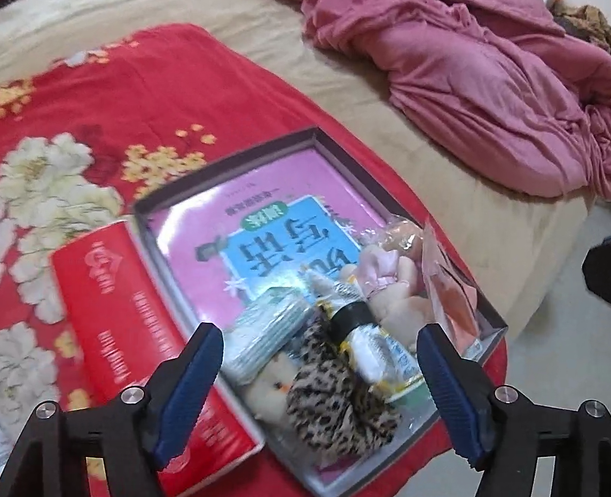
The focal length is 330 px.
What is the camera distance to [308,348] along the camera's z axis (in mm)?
212

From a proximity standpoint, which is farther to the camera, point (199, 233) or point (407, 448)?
point (199, 233)

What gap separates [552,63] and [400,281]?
590 mm

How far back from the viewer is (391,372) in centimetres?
17.9

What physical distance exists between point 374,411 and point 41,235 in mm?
357

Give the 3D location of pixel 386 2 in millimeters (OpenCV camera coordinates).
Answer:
(129, -407, 423)

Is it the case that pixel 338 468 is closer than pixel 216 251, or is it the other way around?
pixel 338 468

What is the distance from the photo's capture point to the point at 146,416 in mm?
73

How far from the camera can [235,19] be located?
59.7 centimetres

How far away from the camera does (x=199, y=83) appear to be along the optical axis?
43.0 cm

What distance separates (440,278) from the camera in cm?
21.4

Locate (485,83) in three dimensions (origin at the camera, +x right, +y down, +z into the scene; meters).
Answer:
(0.252, -0.234, 0.374)

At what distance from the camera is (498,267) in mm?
350

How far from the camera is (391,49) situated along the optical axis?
1.420ft

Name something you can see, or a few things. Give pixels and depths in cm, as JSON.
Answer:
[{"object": "red tissue box", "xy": [126, 329], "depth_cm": 17.1}, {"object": "yellow-edged packet", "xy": [376, 346], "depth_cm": 18.8}, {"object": "shallow grey tray", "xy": [488, 329], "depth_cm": 28.5}, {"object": "pink book", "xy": [249, 228], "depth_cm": 31.4}, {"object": "leopard-print scrunchie", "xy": [334, 404], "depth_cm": 19.2}, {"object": "red floral blanket", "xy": [62, 100], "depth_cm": 37.3}]

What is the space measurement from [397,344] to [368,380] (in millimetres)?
43

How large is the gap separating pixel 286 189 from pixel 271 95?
0.181 m

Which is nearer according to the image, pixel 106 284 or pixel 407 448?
pixel 106 284
